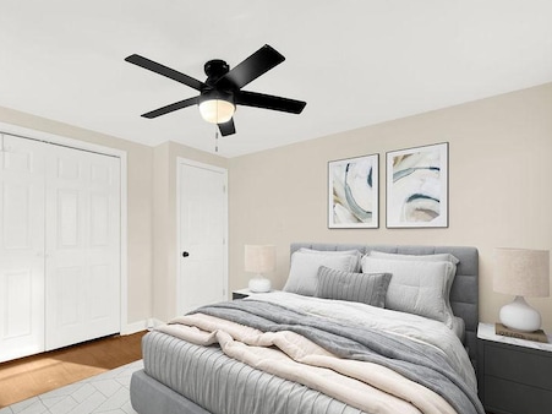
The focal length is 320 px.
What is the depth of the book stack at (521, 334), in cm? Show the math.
Edges: (494, 328), (547, 337)
Physical span ≈ 36.8 cm
Span in pixels = √((547 - 494)² + (337 - 328)²) = 54 px
Distance from the camera = focal length · physical span / span in pixels = 320 · 36.8 / 54 = 218.1 cm
